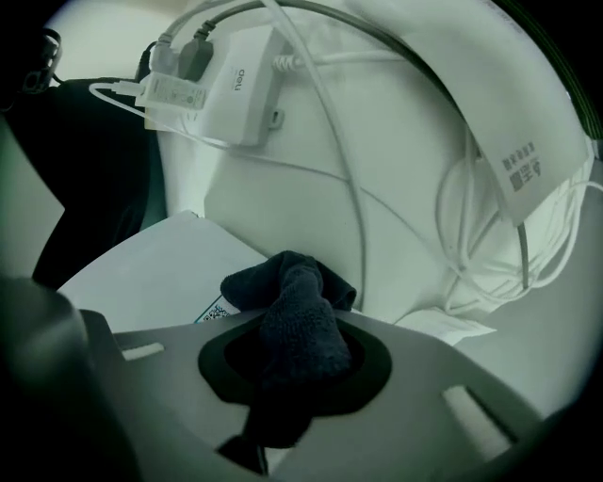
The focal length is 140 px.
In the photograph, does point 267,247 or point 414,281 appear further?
point 267,247

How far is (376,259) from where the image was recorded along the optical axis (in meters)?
0.118

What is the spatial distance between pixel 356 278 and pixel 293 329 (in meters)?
0.091

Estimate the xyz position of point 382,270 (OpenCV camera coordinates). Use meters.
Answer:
(0.076, 0.031, 0.120)

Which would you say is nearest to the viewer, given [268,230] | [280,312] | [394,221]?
[280,312]

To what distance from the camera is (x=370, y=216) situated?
0.107 m

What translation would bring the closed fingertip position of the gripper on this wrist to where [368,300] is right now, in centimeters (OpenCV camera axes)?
(7.9, 1.5, 3.0)

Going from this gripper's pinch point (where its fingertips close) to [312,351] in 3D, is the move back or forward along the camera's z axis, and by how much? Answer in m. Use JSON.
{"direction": "back", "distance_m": 0.053}

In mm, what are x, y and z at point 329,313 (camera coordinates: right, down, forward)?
(15, 41, 72)

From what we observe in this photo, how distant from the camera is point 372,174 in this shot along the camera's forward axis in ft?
0.311

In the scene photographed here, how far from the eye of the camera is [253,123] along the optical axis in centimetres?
9.6

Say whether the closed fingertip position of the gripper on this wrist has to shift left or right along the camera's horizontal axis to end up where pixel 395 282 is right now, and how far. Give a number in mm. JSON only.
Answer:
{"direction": "right", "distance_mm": 97}

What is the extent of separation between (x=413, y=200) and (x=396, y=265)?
0.194ft

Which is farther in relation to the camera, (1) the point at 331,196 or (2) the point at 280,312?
(1) the point at 331,196

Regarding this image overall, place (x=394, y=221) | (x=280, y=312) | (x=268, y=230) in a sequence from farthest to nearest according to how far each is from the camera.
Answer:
1. (x=268, y=230)
2. (x=394, y=221)
3. (x=280, y=312)

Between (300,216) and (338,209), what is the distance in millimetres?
36

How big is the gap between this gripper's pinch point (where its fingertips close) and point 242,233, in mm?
106

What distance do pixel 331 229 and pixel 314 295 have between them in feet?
0.207

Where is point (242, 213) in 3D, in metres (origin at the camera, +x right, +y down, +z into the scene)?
(-0.068, -0.028, 0.156)

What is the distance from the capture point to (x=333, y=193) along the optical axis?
11.2cm

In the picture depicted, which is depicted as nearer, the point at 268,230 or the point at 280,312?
the point at 280,312

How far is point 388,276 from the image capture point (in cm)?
11.9

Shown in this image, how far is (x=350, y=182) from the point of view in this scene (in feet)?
0.339

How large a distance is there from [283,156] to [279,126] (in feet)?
0.091

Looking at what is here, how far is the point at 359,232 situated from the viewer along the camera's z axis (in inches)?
4.54

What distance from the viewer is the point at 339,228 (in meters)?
0.121
